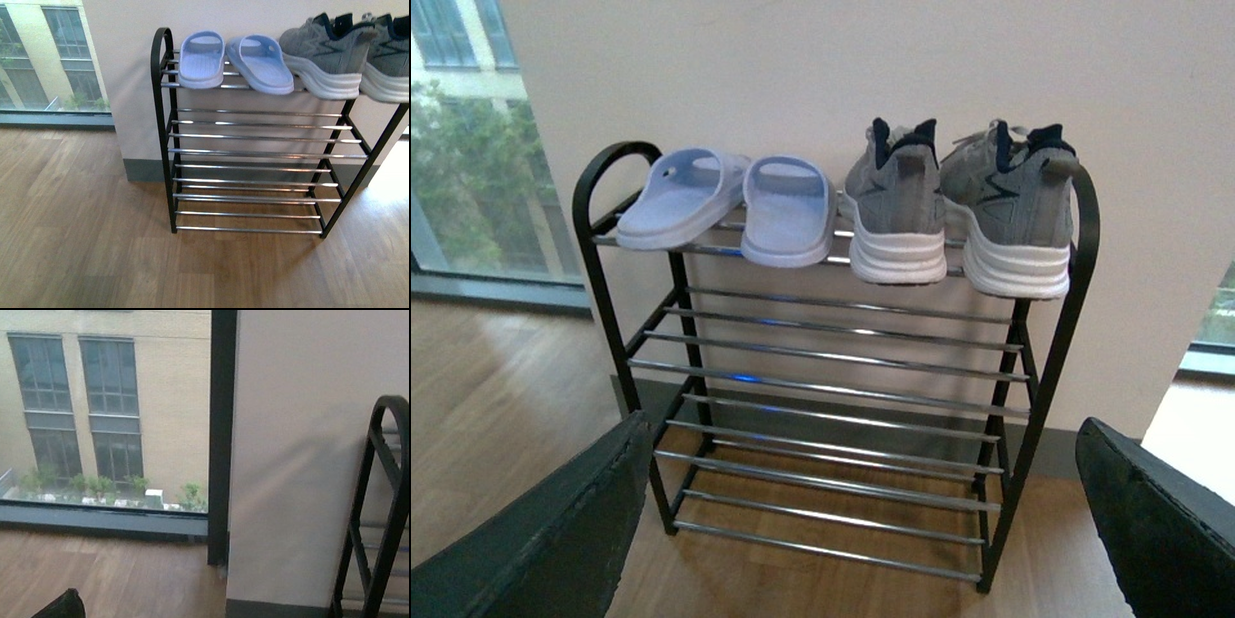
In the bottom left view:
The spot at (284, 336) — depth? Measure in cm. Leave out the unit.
58.2
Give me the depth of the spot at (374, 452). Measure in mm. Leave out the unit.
587
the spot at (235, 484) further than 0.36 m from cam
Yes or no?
Yes.
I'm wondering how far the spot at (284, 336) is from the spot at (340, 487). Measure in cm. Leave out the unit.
22.9
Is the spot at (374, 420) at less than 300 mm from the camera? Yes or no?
No.
